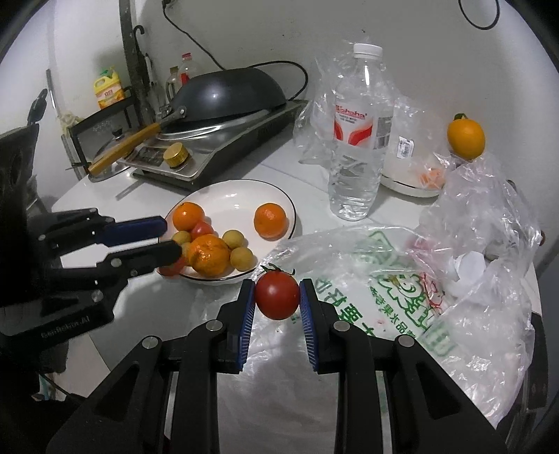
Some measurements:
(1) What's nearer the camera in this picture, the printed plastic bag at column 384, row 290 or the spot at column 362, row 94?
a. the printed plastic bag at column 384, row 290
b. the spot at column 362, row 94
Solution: b
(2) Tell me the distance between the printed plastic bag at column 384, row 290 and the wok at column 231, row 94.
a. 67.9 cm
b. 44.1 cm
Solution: b
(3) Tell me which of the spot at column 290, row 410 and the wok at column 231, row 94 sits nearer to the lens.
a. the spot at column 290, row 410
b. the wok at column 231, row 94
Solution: a
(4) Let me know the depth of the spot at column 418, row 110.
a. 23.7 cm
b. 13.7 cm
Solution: a
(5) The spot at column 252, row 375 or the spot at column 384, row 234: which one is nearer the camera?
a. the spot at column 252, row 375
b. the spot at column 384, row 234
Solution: a
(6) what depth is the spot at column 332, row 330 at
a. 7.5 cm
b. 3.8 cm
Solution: a
